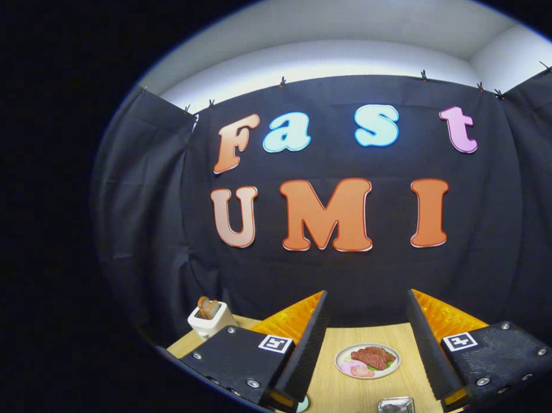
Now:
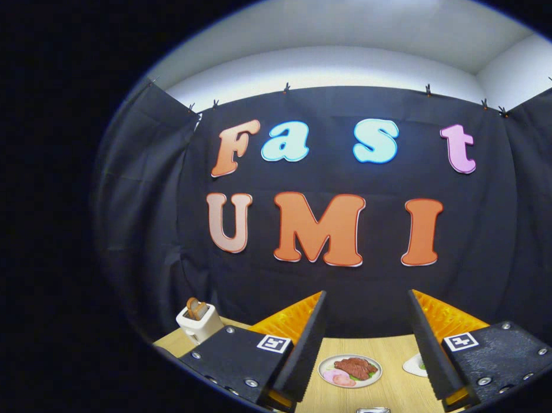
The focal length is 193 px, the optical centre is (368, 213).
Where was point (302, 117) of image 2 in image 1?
[302, 108]
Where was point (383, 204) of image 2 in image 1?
[389, 186]
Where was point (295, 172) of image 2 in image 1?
[298, 161]
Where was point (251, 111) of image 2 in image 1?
[249, 107]
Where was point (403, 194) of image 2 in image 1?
[408, 175]
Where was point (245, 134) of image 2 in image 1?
[245, 129]
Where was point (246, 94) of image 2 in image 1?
[242, 91]
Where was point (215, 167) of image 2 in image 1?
[217, 164]
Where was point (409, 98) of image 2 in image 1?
[406, 84]
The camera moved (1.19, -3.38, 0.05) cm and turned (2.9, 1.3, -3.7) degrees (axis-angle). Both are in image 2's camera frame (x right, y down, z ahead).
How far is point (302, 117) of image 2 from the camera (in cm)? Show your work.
Match in image 1: (302, 108)
Lens distortion: too large to triangulate
Depth: about 73.0 cm
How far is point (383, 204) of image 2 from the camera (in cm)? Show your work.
Match in image 1: (389, 186)
Lens distortion: small
Corrected for the turn = (389, 186) rotated by (-2.9, -1.3, 3.7) degrees = (386, 197)
Disparity in y = 197 - 204 = -7 px, too small to triangulate
Depth: about 73.7 cm
